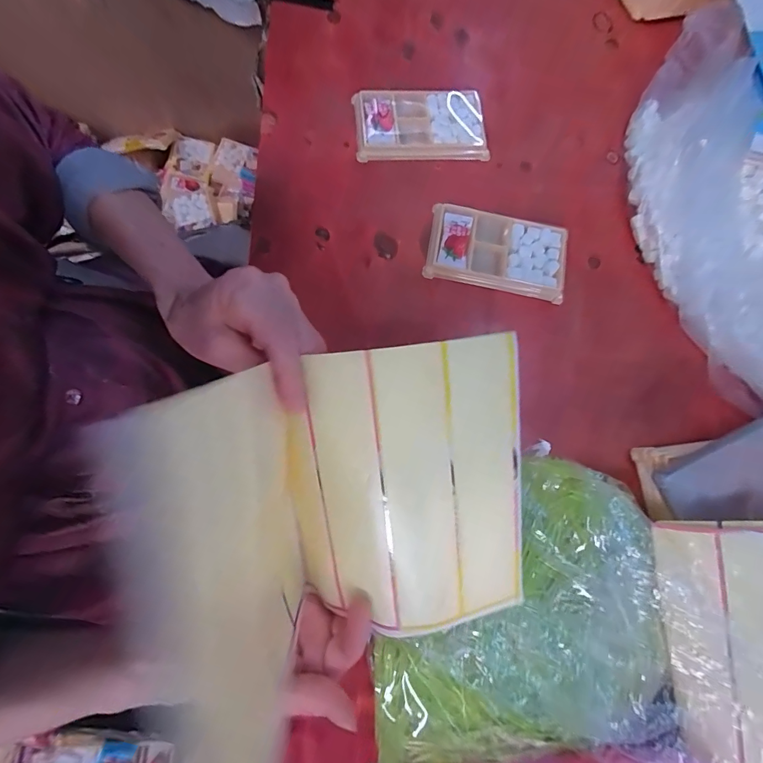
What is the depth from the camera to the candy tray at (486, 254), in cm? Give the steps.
Edges: (428, 241), (565, 269)
Real span parallel to the image plane: about 13.6 cm
Span in pixels = sqrt((565 - 428)^2 + (269 - 241)^2) = 140 px
Focal length: about 390 px
Distance from the camera = focal length * real span / span in pixels = 390 * 13.6 / 140 = 37.9 cm
